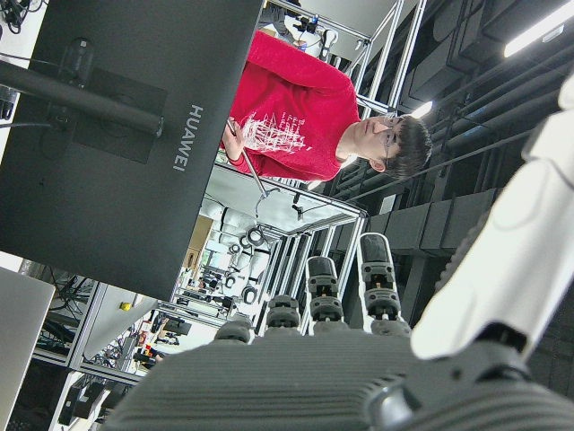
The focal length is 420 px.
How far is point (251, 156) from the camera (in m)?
1.660
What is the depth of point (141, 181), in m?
0.660
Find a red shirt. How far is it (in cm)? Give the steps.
Pixel: (293, 108)
Edge pixels: (266, 176), (315, 58)
Apparent size = √((315 − 266)² + (176 − 58)²) = 128 px
Actual size ≈ 49.8 cm
Depth = focal length × actual size / apparent size = 420 × 49.8 / 128 = 163.4 cm
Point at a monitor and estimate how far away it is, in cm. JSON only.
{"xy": [100, 202], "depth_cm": 65.9}
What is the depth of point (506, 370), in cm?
7.8
